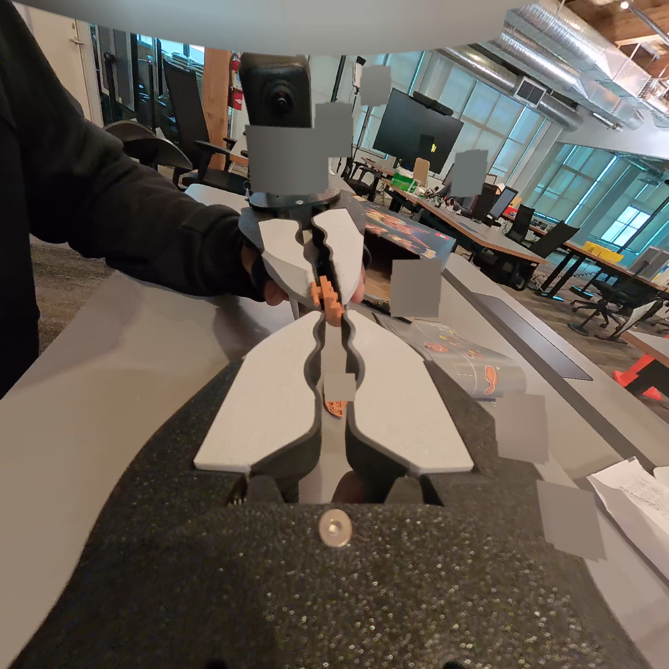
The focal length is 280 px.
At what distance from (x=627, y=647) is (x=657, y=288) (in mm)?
4632

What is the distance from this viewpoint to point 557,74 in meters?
4.361

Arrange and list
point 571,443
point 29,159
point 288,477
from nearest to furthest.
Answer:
point 288,477 → point 29,159 → point 571,443

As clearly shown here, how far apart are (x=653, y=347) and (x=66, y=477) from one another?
74.74 inches

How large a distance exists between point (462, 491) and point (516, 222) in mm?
5303

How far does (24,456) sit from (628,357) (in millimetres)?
4789

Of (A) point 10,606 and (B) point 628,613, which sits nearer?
(A) point 10,606

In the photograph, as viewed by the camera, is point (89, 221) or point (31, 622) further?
point (89, 221)

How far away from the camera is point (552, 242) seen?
8.423 feet

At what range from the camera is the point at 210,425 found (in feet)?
0.237

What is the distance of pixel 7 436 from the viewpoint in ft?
0.525

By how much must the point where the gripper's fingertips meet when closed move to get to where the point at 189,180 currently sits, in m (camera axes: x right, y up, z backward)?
(-0.885, 0.926, -1.563)

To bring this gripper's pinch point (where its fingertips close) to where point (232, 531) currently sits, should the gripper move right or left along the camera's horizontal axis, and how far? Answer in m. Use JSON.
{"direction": "left", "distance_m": 0.018}

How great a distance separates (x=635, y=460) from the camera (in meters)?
0.303

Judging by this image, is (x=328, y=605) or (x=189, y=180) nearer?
(x=328, y=605)

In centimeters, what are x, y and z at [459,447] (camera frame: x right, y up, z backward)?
(3.0, -2.8, -6.8)

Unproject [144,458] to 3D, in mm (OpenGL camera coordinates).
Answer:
(-44, -28, -64)

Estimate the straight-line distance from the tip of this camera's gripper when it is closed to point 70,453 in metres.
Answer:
0.173

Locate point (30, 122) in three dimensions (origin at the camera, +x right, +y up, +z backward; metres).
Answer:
(-0.241, 0.168, -0.223)

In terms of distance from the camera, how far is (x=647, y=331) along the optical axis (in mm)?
4456

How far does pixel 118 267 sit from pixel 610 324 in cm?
581.8

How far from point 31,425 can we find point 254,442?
0.192m

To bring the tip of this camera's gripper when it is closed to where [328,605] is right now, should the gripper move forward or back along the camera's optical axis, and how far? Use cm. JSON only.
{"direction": "back", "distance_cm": 10.3}

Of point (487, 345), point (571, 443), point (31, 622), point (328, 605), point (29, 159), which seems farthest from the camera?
point (487, 345)

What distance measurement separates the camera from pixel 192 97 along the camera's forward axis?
1802mm

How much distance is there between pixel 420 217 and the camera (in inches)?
126.56

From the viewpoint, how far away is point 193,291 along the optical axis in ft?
1.003
